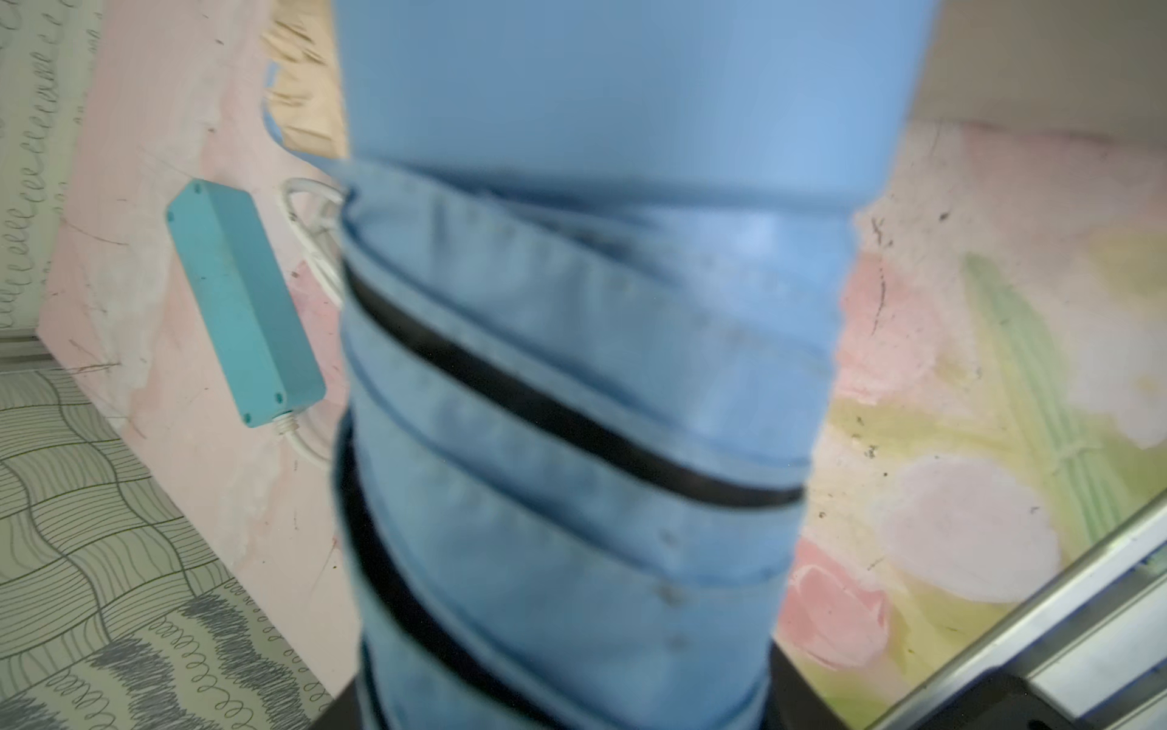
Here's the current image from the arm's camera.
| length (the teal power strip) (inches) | 7 |
